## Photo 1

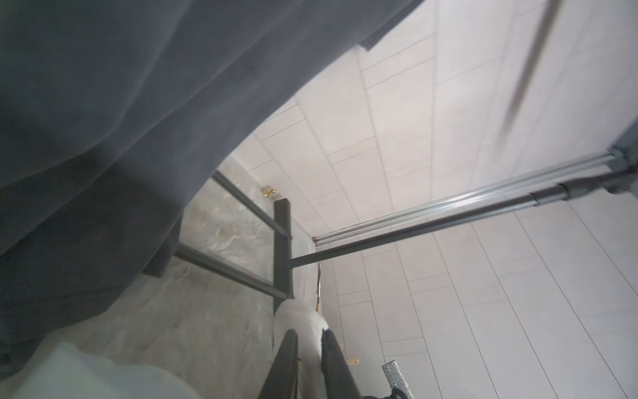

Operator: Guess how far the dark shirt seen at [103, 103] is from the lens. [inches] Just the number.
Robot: 4.1
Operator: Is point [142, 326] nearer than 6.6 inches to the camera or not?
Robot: nope
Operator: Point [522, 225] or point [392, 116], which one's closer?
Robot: point [392, 116]
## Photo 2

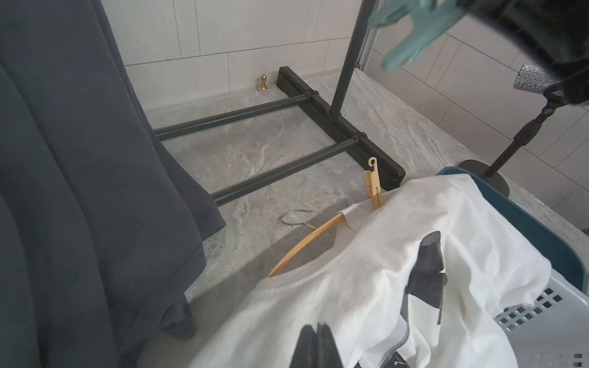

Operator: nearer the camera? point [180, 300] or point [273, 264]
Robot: point [180, 300]
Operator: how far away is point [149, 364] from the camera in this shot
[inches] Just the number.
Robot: 10.5
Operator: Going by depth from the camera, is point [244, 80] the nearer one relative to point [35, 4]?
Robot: nope
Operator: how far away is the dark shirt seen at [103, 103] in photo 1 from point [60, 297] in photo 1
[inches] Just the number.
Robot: 6.1
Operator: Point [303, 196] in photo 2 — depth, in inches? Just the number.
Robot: 17.0
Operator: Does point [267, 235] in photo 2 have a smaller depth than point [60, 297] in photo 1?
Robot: nope
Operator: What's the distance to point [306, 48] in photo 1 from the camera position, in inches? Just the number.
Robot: 6.5
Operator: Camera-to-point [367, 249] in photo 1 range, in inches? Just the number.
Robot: 33.1
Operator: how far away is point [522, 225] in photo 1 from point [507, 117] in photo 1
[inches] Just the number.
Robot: 13.8
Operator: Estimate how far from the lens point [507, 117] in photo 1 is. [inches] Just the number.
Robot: 20.7
